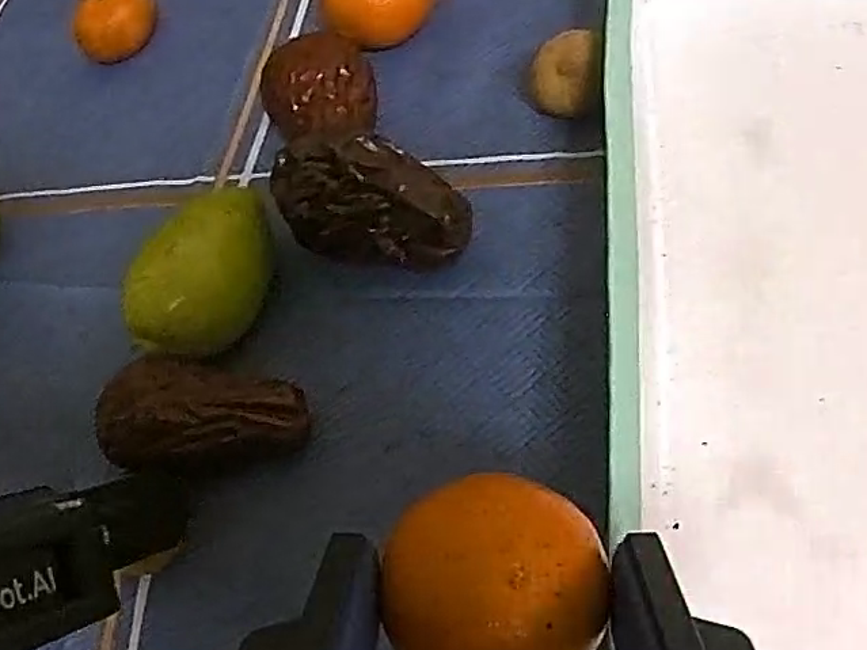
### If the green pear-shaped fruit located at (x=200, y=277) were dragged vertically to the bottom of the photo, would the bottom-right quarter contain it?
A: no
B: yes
A

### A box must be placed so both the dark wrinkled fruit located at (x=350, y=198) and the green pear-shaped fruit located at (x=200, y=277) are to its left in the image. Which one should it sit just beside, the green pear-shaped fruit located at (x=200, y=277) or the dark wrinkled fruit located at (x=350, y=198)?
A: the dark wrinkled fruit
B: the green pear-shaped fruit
A

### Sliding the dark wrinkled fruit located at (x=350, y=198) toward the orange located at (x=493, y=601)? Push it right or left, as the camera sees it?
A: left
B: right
B

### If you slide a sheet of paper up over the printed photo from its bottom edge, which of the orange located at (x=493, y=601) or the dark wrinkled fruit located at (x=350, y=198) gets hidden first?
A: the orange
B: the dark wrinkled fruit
A

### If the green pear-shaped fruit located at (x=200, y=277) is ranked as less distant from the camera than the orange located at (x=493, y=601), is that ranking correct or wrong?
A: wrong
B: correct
A

